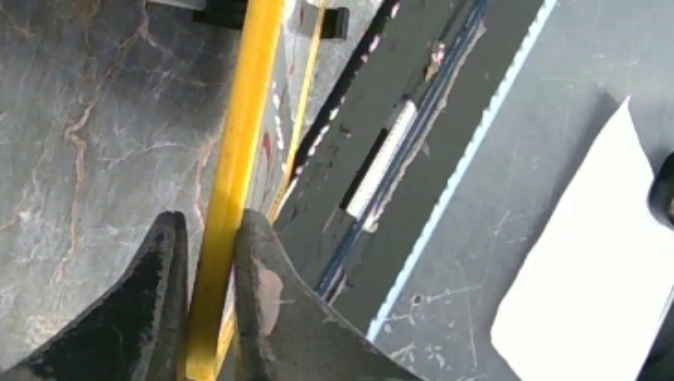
Q: Which of the spot at pixel [139, 300] and the spot at pixel [479, 91] is at the front, depth-wise?
A: The closer one is the spot at pixel [139, 300].
Q: Please report the distance between the lens and the spot at pixel [291, 275]. Use cm.
A: Approximately 11.0 cm.
Q: Which is the far one, the spot at pixel [514, 306] or the spot at pixel [431, 227]?
A: The spot at pixel [514, 306] lies farther out.
Q: The spot at pixel [597, 46] and the spot at pixel [244, 324]: which is further from the camera?
A: The spot at pixel [597, 46], it's more distant.
Q: In the actual world, the spot at pixel [291, 275] is how far from the spot at pixel [479, 91] (cm)?
A: Straight line: 38.7 cm.
Q: how far between the spot at pixel [597, 46] and the spot at pixel [139, 300]
Use cm.
A: Looks like 53.0 cm.
